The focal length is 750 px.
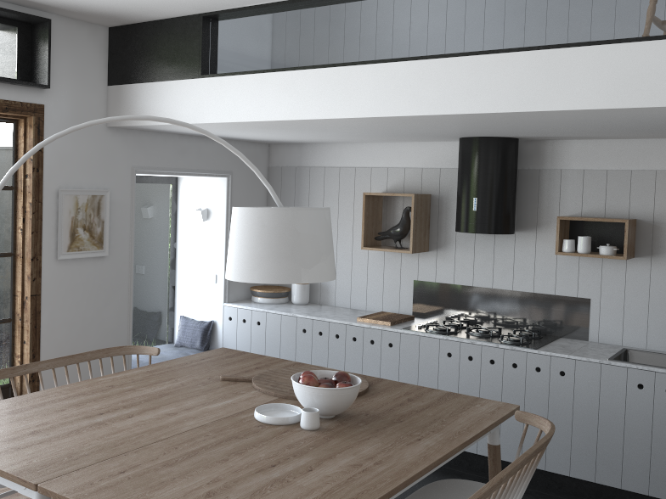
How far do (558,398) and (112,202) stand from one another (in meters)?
3.29

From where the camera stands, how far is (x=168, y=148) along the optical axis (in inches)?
224

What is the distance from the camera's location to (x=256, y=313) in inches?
245

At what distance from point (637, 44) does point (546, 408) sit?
2532 millimetres

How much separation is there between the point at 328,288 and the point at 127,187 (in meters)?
2.00

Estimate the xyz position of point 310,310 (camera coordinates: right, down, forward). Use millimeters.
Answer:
(-188, 501, 6231)

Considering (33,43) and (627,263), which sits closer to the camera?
(33,43)

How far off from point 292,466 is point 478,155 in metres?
3.14

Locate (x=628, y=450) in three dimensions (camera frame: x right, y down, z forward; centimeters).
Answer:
(179, 121, 474)

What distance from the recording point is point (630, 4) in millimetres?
3406

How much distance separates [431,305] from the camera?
600 cm

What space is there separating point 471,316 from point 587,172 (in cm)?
136

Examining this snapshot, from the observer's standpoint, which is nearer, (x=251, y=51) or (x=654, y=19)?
(x=654, y=19)

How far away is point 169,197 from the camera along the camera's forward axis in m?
6.58

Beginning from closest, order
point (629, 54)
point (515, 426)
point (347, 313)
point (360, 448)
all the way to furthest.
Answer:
point (360, 448), point (629, 54), point (515, 426), point (347, 313)

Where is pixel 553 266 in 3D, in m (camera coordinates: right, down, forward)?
(1.56, 0.11, 5.48)

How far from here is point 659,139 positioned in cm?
508

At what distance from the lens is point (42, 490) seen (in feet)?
8.02

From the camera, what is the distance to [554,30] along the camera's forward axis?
3588 mm

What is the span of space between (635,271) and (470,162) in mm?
1313

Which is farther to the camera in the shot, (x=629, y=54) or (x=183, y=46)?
(x=183, y=46)

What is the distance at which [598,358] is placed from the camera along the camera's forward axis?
483 cm

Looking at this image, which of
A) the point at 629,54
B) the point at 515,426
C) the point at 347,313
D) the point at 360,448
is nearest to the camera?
the point at 360,448
